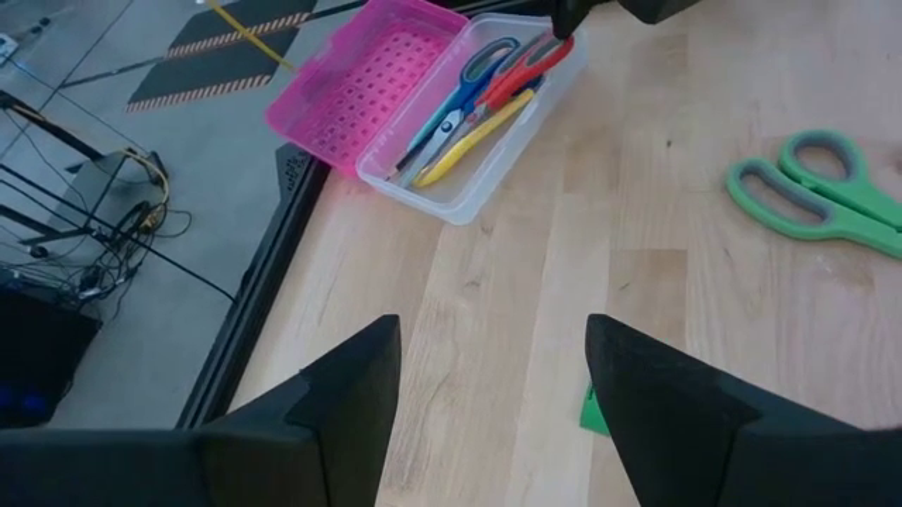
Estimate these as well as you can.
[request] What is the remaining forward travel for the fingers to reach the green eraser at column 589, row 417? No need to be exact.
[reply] 12 centimetres
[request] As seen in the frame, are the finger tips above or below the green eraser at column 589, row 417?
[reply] above
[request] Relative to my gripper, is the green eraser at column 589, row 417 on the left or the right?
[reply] right
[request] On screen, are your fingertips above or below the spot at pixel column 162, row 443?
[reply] above
